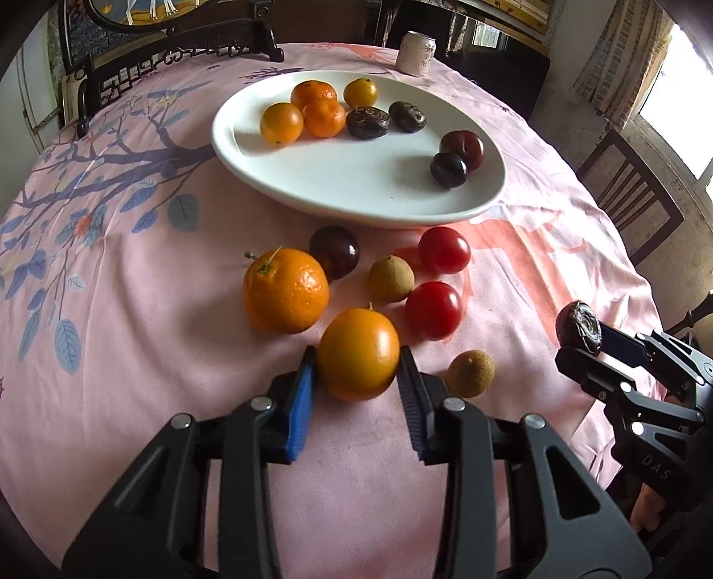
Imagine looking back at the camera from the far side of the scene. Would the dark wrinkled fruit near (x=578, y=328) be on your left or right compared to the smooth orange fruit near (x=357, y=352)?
left

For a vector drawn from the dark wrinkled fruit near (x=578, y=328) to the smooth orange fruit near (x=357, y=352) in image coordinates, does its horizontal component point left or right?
left

